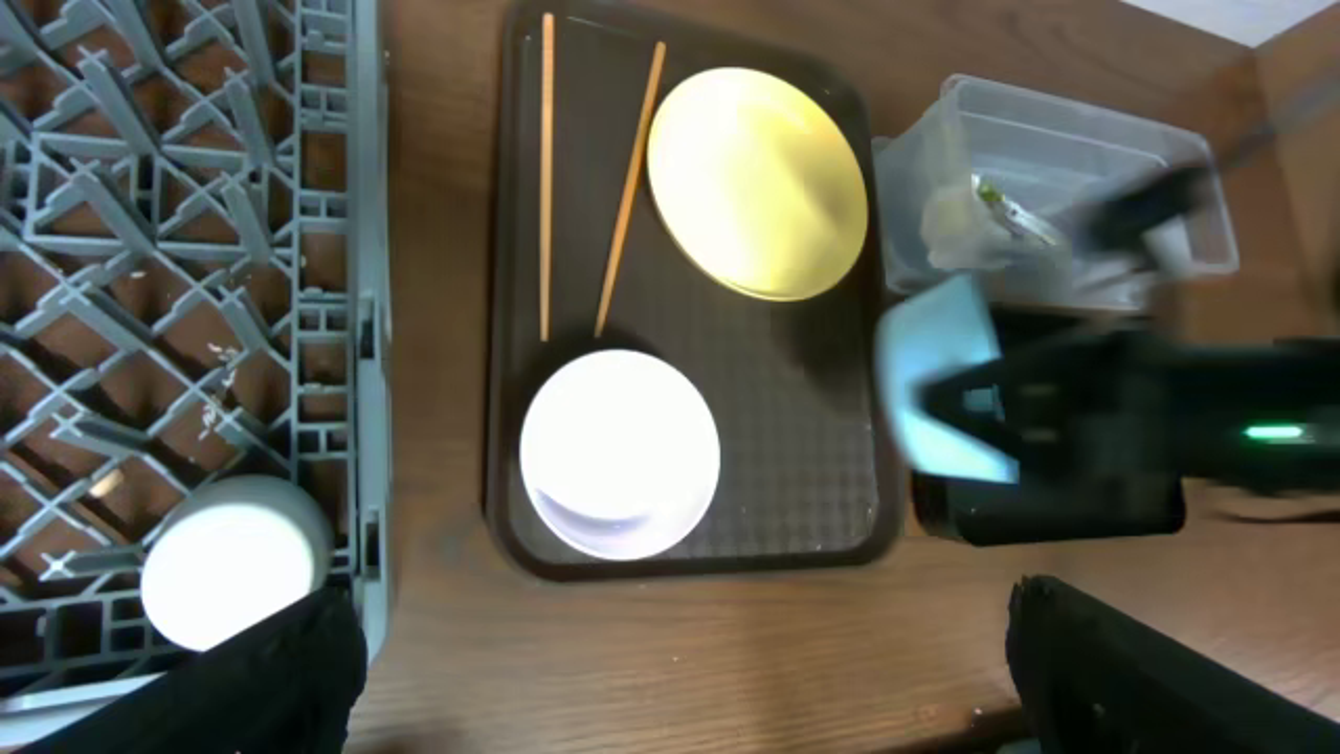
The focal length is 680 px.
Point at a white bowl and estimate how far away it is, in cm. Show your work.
Location: (620, 447)
Opposite edges: (547, 382), (692, 527)
Span in the image = √((692 − 547)² + (527 − 382)²) = 205 px
Real span ≈ 12.0 cm
Depth = focal length × real span ÷ span in the image = 680 × 12.0 ÷ 205 = 39.8 cm
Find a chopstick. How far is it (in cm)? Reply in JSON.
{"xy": [658, 55], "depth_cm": 50.9}
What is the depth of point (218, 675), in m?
0.07
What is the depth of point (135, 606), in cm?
31.8
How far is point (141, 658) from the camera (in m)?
0.31
